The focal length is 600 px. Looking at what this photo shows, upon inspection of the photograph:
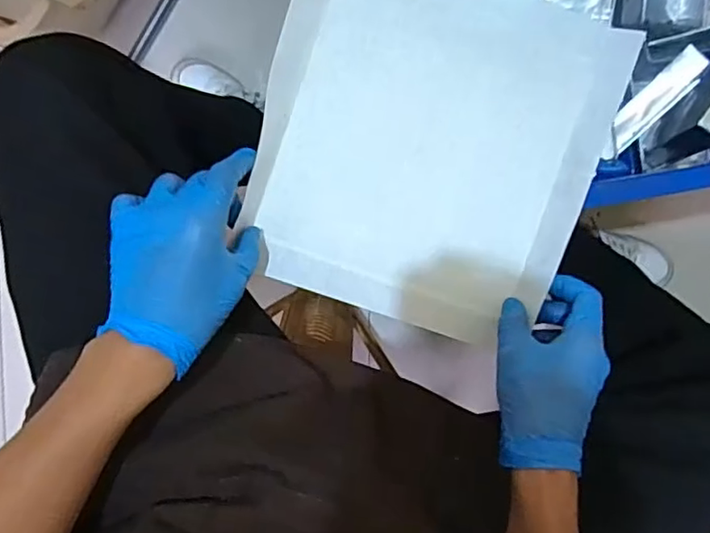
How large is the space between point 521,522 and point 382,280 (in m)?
0.210

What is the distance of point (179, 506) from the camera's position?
1.266 ft

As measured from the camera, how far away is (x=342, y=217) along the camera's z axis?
1.640ft

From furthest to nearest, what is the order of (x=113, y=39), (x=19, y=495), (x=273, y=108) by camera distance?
(x=113, y=39) → (x=273, y=108) → (x=19, y=495)

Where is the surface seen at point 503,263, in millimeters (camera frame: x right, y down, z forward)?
(123, -2, 492)

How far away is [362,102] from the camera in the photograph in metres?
0.501

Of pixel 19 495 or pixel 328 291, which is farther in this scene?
pixel 328 291

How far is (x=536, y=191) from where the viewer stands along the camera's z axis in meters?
0.497

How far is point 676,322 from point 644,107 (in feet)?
1.056

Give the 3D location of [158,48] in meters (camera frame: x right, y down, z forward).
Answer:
(-0.305, -0.336, 0.947)

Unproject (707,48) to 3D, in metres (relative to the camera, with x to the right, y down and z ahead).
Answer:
(0.512, -0.314, 0.876)

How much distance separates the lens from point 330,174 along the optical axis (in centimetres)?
49.9

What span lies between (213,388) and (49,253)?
17.4 cm

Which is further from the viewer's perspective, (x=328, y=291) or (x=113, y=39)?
(x=113, y=39)

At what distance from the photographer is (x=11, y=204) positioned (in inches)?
18.81

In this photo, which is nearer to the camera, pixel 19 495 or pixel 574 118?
pixel 19 495

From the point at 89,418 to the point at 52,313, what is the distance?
6.25 inches

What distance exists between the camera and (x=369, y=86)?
1.641 ft

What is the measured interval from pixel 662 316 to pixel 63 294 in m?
0.629

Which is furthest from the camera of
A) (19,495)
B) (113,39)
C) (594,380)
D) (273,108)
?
(113,39)

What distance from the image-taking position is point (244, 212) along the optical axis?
1.481ft

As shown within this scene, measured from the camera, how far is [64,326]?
477mm

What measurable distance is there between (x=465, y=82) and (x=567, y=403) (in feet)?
0.892
